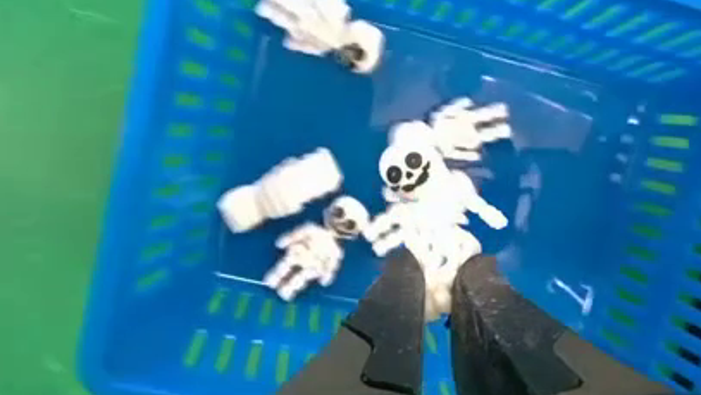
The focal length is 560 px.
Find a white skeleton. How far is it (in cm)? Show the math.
Pixel: (309, 264)
Edges: (267, 286), (367, 219)
Apparent span = sqrt((367 - 267)^2 + (286 - 219)^2) = 120 px
Physical span ≈ 3.5 cm
Depth = focal length * physical span / apparent span = 560 * 3.5 / 120 = 16.3 cm
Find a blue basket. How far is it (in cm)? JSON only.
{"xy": [672, 90], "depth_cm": 16.7}
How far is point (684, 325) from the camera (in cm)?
15.6
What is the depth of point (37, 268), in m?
0.164
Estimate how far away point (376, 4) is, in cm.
15.7
